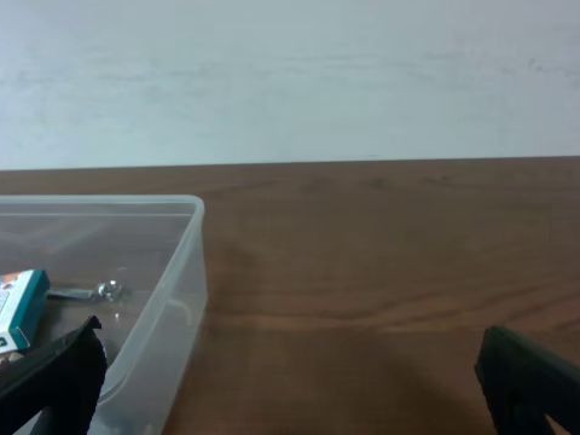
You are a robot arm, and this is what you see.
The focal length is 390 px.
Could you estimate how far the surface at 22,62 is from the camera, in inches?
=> 21.5 in
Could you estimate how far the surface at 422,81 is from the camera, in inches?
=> 21.3 in
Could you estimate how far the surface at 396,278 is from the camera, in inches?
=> 14.9 in
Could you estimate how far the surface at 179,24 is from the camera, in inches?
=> 20.2 in
